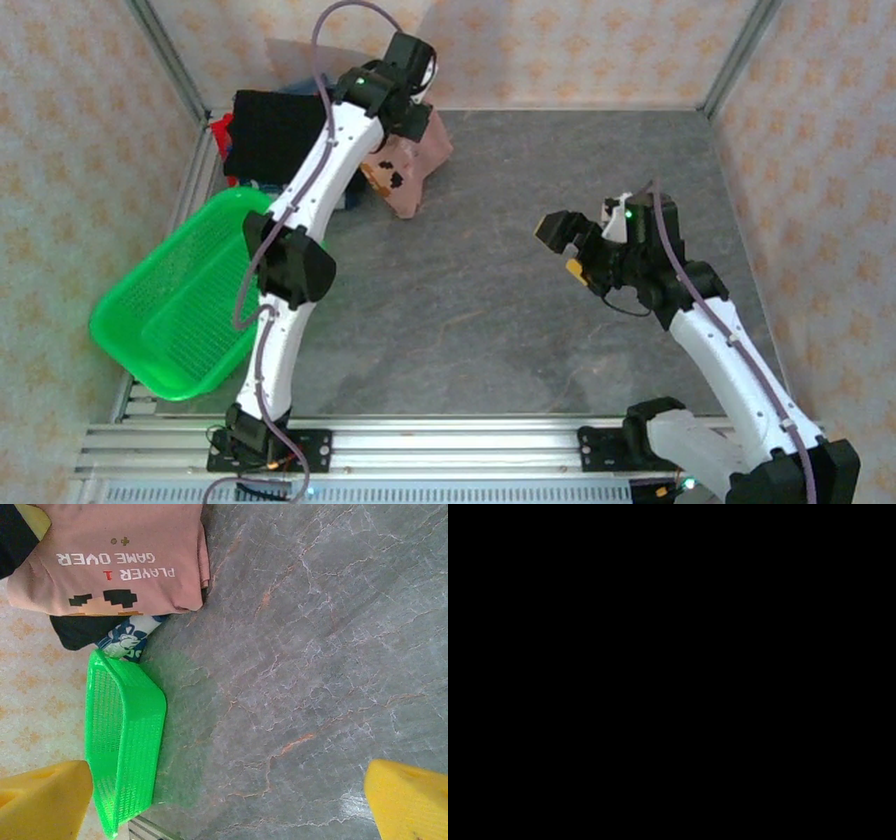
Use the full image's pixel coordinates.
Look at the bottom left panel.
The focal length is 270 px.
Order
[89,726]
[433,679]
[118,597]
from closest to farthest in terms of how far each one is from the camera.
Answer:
[433,679] → [118,597] → [89,726]

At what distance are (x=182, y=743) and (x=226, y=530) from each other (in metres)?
0.362

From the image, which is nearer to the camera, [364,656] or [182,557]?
[364,656]

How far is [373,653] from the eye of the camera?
238mm

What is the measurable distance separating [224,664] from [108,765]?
51.2 centimetres

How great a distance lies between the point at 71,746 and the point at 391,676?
76.4 centimetres

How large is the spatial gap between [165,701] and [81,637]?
0.217 metres

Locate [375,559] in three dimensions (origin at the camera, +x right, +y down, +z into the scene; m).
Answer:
(0.128, -0.095, 0.233)

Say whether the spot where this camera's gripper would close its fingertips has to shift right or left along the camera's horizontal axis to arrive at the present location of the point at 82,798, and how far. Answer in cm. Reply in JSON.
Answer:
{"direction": "left", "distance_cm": 4.8}

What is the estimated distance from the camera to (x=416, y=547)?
0.688 ft

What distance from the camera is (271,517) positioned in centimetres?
32.0

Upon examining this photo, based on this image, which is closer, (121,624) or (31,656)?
(121,624)

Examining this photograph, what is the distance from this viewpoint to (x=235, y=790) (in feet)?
1.291

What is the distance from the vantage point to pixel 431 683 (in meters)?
0.206

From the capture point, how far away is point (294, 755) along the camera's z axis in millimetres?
310

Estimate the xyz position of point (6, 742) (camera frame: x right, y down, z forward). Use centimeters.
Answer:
(-52.1, 17.3, 63.9)

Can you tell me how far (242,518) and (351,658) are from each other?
0.234 meters

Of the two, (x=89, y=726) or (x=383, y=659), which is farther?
(x=89, y=726)

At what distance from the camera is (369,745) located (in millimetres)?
244

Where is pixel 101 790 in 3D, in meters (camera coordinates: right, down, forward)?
(-0.307, 0.297, 0.666)

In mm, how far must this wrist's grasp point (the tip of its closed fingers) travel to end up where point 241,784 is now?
317

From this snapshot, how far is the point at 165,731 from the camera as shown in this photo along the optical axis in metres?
0.559

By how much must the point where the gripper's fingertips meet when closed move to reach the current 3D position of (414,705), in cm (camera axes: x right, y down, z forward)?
(14.9, -0.7, 12.2)

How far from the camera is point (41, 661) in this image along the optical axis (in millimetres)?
720

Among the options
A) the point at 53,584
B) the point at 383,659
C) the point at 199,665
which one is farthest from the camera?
the point at 199,665

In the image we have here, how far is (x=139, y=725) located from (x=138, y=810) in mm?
234

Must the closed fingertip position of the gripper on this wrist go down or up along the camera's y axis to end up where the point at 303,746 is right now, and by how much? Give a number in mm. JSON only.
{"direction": "down", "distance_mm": 49}
